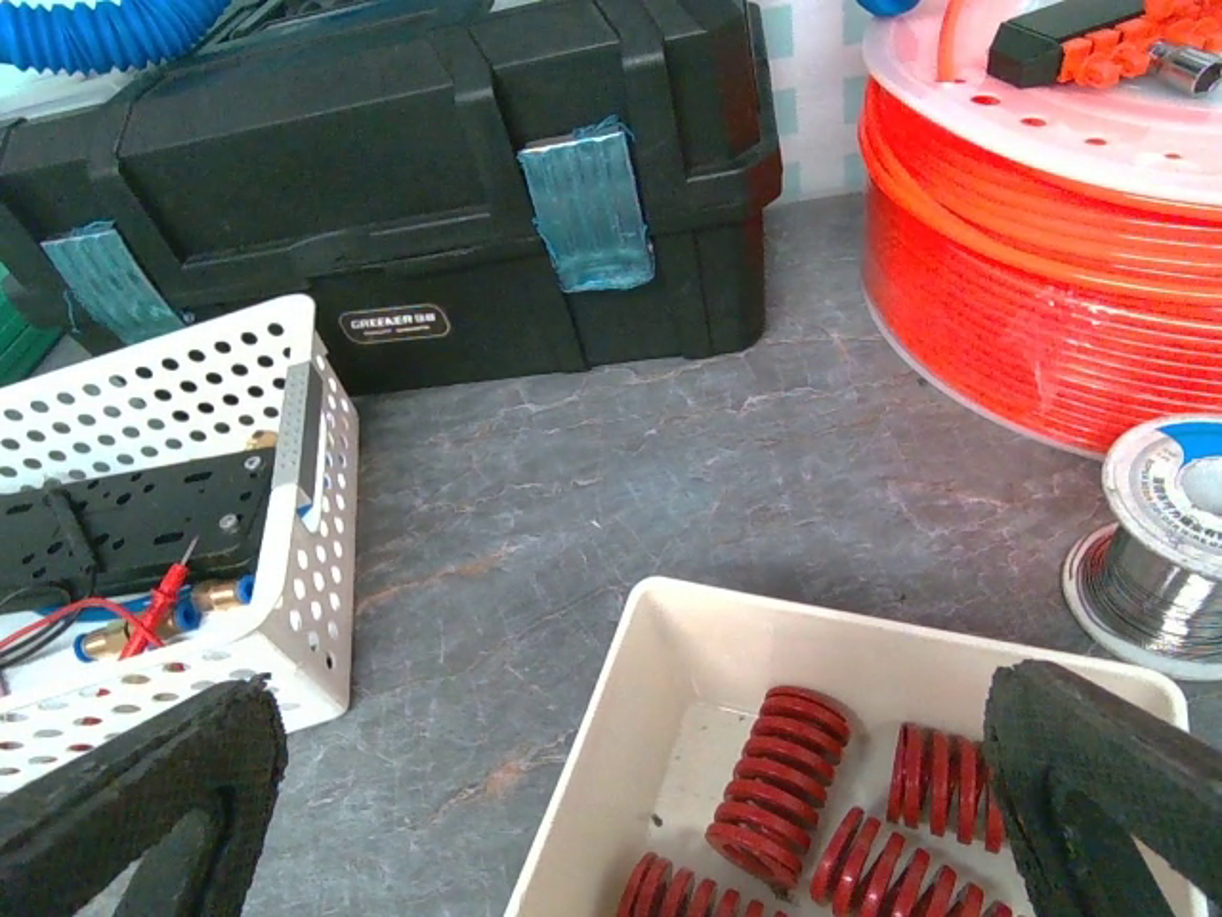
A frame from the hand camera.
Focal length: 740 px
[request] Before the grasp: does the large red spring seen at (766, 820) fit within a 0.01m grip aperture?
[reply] No.
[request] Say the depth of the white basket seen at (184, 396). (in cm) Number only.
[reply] 39.9
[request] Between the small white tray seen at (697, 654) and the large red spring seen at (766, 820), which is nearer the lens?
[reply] large red spring
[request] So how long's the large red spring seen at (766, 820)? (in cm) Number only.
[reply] 5.6
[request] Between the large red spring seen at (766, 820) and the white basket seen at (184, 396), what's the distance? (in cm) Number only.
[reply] 36.0
